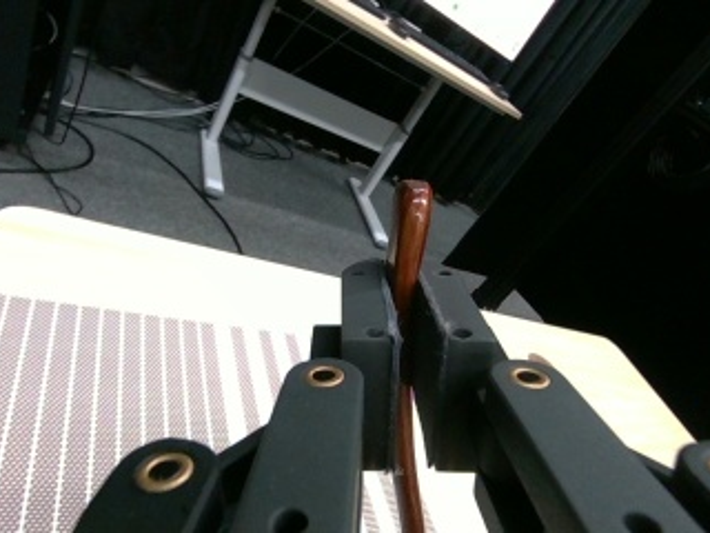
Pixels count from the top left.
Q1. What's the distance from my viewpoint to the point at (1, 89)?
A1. 119.9 cm.

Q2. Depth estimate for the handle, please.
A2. 9.6 cm.

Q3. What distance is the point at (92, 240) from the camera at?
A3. 35.4 cm.

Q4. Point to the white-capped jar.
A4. This photo doesn't show any white-capped jar.

